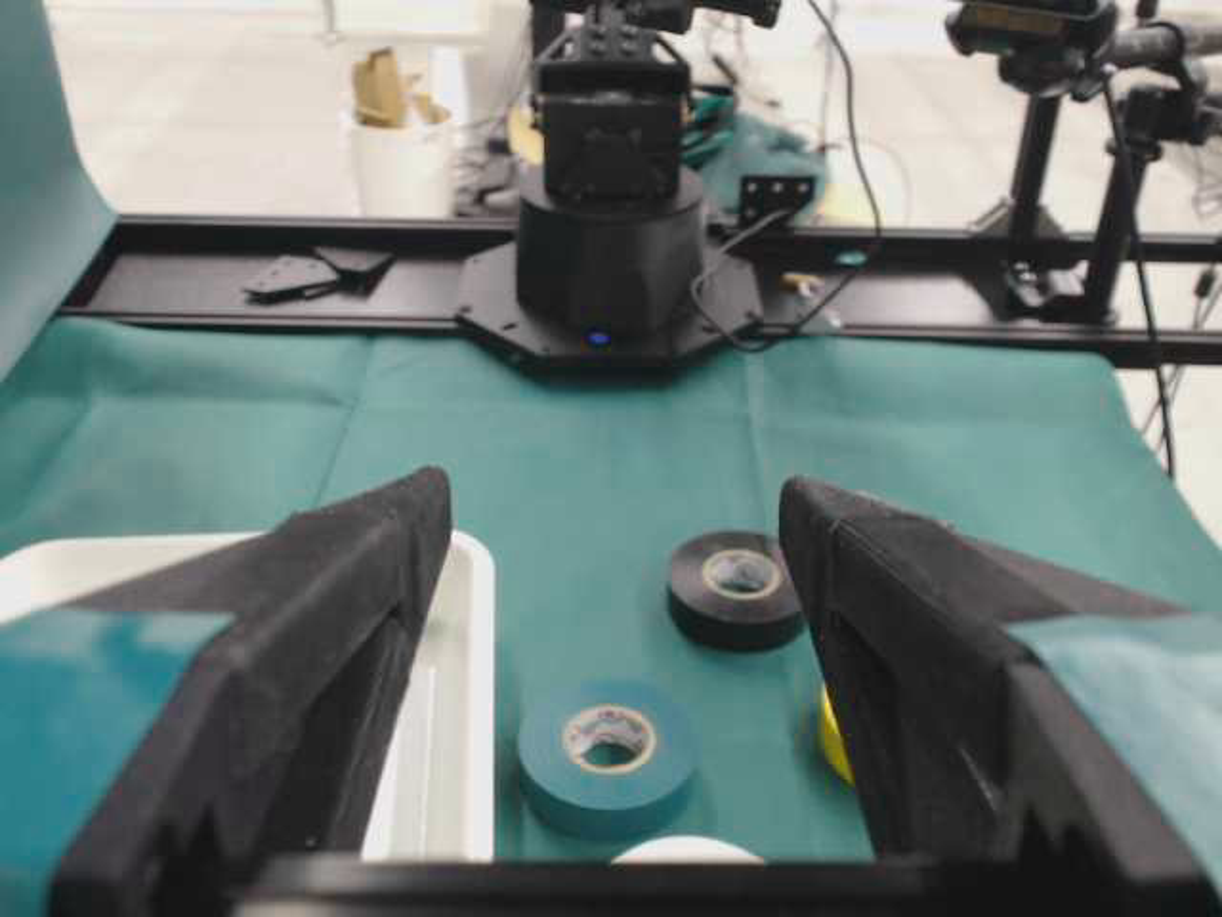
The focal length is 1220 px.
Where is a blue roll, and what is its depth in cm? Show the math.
Pixel: (604, 746)
Edge pixels: (520, 759), (695, 759)
Span in the image = 695 - 520 = 175 px
Real span: about 7.0 cm
Distance = focal length * real span / span in the image = 1220 * 7.0 / 175 = 48.8 cm
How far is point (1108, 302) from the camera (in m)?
0.897
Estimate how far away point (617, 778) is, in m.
0.472
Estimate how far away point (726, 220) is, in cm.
102.9
